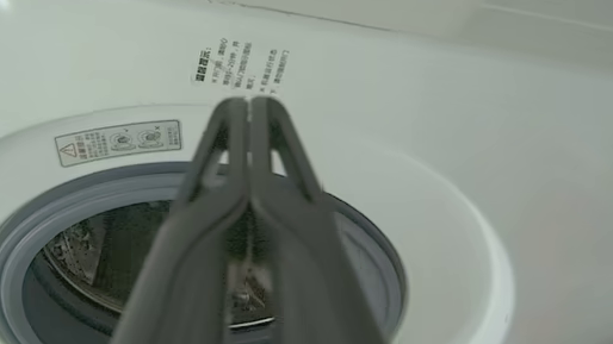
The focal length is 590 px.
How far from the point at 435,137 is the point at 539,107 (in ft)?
0.192

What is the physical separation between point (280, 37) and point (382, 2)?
6.8 cm

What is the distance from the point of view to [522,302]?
47.5 centimetres

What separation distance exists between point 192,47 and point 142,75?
0.033 metres

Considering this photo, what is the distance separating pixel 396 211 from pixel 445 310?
133 millimetres

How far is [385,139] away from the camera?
0.347 meters

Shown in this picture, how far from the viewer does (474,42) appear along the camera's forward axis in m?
0.316

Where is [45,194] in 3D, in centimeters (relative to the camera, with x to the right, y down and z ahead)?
(-17.3, 1.6, 38.2)

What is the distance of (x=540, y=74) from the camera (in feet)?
1.072

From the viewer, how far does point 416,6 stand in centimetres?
33.3

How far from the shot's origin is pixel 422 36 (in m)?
0.307

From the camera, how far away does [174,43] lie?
0.951 ft

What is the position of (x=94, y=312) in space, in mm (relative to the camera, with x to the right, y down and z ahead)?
(-212, 140, 597)

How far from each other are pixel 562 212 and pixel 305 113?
0.192 meters

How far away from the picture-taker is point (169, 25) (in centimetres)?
28.2

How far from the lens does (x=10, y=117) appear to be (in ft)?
1.029

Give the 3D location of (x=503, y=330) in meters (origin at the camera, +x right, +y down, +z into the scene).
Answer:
(0.153, 0.122, 0.504)
